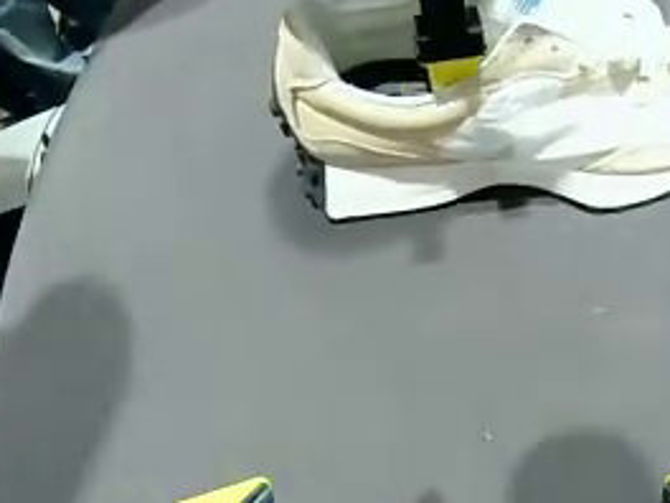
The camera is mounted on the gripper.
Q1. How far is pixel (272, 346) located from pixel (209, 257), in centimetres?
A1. roughly 7.7 centimetres

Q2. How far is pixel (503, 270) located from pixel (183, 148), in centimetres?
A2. roughly 24.7 centimetres

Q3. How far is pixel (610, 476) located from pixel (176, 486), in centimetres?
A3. roughly 22.4 centimetres

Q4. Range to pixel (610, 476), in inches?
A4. roughly 8.3 inches

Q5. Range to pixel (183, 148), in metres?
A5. roughly 0.387 metres

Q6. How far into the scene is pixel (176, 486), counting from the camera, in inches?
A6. roughly 10.4 inches

